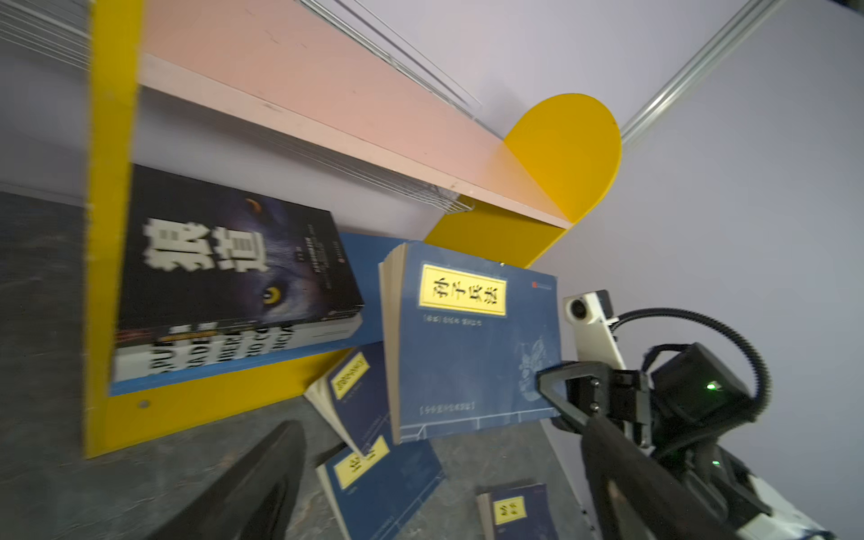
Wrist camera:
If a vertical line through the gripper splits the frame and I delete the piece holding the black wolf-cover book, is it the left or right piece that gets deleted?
left
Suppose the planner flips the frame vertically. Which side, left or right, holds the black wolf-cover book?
left
